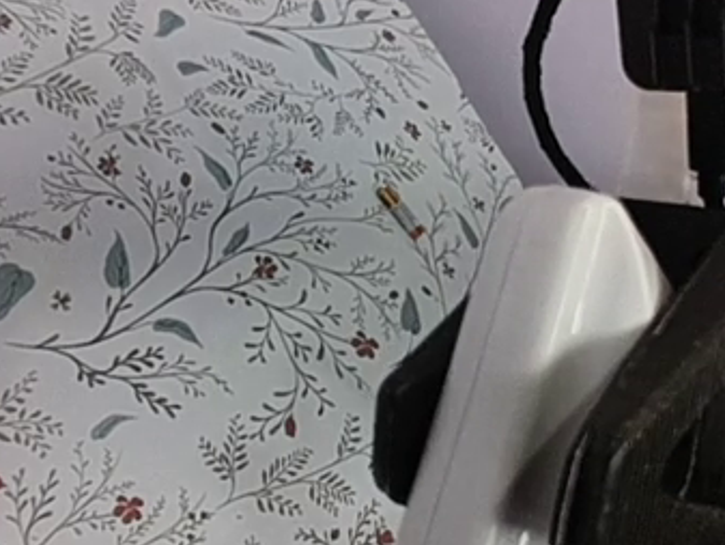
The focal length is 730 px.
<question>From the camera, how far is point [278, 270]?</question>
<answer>about 42.4 cm</answer>
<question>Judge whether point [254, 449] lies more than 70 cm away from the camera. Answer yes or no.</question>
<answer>no</answer>
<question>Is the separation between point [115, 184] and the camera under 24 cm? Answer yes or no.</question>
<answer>no</answer>
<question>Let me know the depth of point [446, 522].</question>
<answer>about 8.0 cm</answer>
